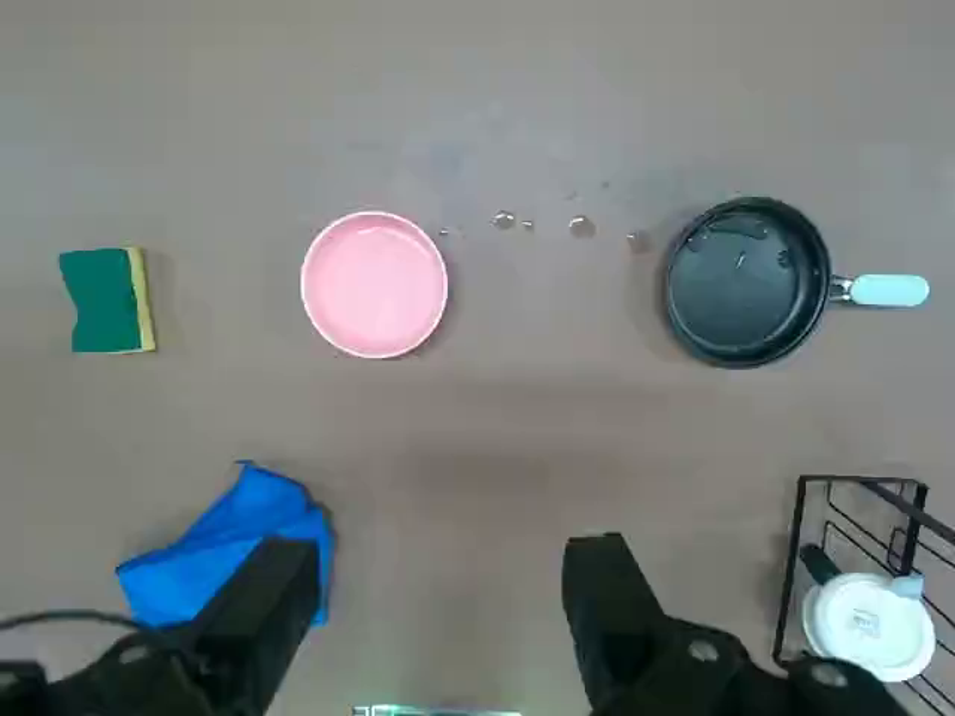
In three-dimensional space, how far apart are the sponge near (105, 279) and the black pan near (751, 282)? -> 25.1 inches
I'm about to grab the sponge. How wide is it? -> 2.7 inches
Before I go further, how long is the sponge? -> 4.0 inches
